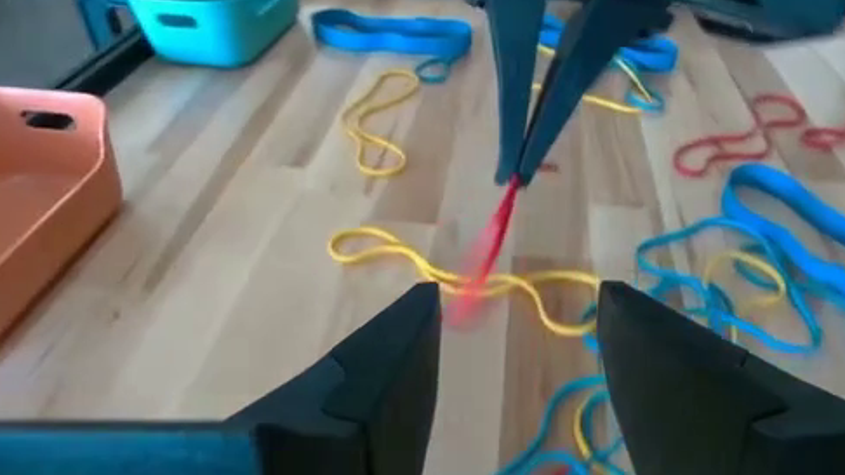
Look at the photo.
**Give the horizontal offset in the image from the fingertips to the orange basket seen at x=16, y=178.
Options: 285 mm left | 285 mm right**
285 mm left

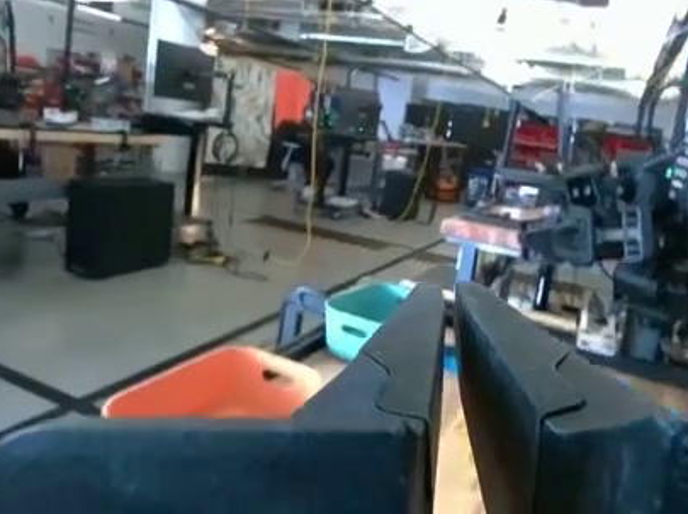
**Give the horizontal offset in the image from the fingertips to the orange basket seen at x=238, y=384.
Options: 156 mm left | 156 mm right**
156 mm left

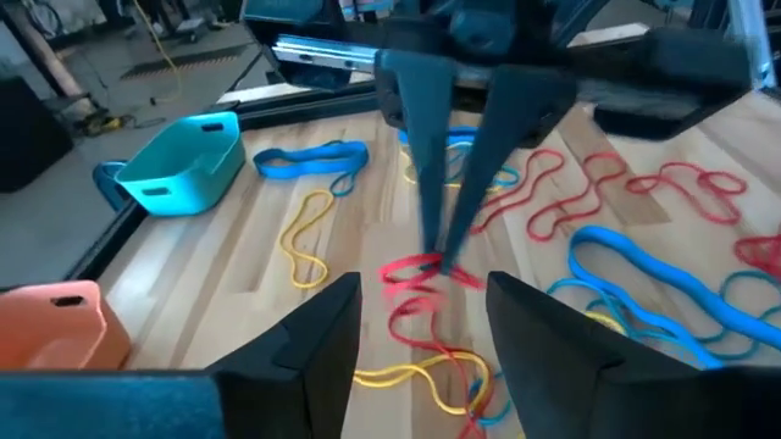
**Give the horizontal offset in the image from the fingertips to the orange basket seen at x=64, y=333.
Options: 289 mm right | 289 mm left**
289 mm left

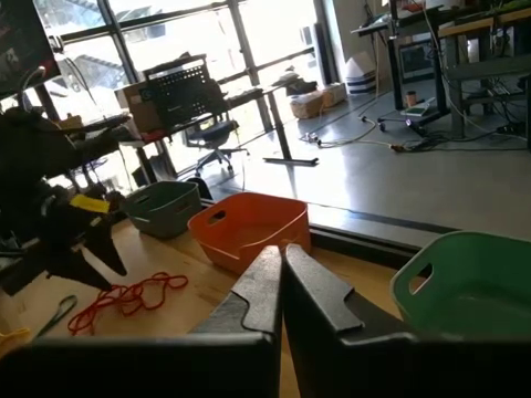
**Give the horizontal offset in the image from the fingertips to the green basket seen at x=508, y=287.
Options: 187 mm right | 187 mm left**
187 mm right

